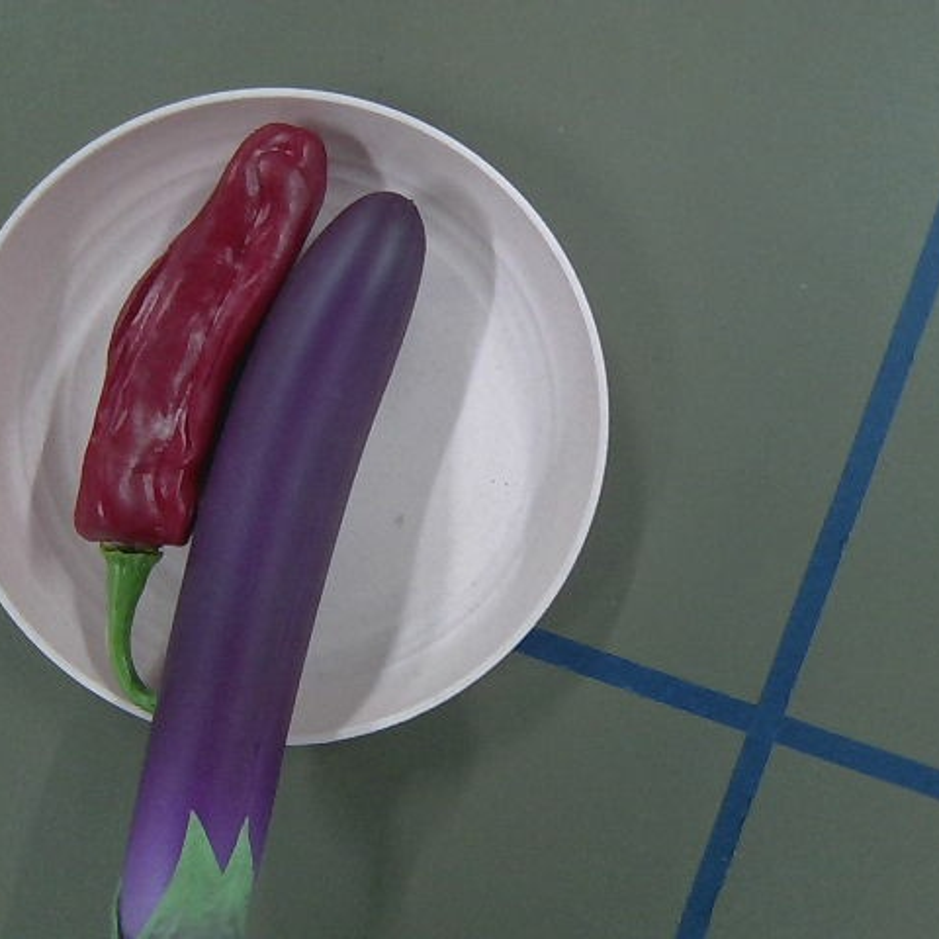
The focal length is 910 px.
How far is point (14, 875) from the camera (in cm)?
29.8
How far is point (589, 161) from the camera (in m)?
0.30
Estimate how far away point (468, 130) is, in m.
0.30
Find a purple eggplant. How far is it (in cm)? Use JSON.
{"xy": [323, 353], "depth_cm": 25.9}
